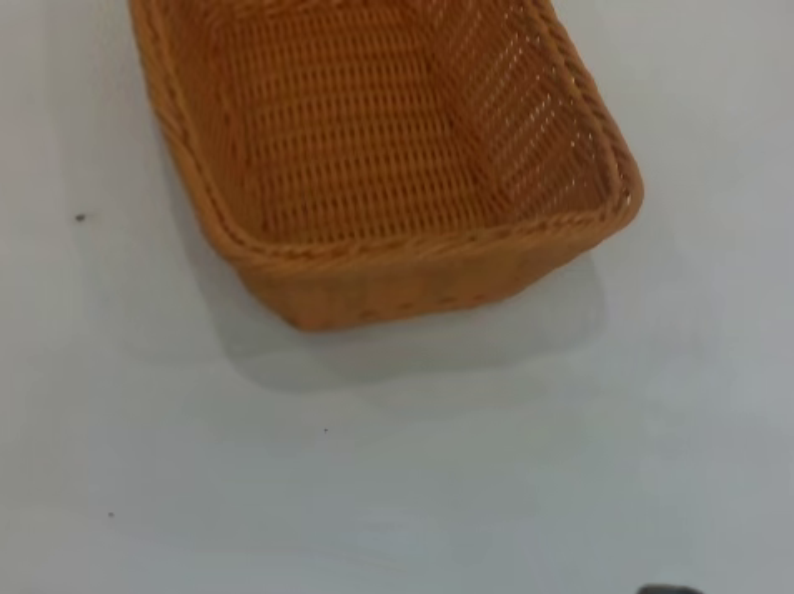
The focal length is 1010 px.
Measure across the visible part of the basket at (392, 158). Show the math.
Physical size ≈ 19.9 cm
Opposite edges: (177, 164), (635, 164)
Apparent size = 635 - 177 = 458 px
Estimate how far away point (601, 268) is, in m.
0.54
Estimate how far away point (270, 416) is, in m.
0.47
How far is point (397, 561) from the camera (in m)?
0.44
